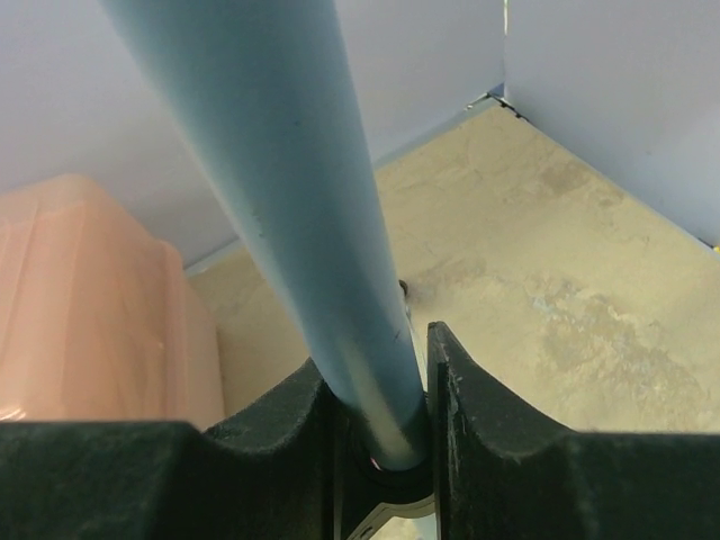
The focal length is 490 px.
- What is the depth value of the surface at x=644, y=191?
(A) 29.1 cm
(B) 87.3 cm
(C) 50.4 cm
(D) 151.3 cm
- C
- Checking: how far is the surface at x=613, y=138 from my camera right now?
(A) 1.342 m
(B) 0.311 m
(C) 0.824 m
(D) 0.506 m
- D
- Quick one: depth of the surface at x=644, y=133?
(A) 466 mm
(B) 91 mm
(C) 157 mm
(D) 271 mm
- A
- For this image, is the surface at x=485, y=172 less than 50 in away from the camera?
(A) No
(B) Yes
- B
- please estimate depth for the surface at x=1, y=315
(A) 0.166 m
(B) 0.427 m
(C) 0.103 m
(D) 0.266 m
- D
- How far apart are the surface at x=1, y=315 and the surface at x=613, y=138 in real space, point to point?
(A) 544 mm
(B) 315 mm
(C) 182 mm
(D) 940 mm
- A
